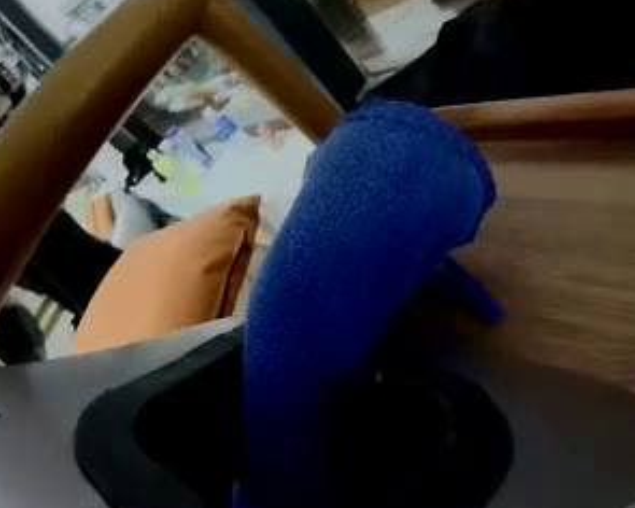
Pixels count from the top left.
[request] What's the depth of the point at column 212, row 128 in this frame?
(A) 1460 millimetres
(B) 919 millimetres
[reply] (B) 919 millimetres
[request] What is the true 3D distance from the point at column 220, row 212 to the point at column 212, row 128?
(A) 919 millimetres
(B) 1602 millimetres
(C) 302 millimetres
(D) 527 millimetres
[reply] (D) 527 millimetres
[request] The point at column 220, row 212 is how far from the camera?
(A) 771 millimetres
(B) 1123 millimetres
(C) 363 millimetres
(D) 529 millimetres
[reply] (D) 529 millimetres
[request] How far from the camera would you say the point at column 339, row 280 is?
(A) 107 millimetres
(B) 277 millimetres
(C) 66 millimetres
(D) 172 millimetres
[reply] (C) 66 millimetres
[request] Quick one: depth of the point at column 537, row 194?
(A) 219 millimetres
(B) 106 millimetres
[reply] (B) 106 millimetres
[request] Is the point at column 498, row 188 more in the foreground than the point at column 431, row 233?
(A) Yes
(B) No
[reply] (B) No
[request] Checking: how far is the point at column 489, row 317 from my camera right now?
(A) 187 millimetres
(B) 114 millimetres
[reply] (B) 114 millimetres
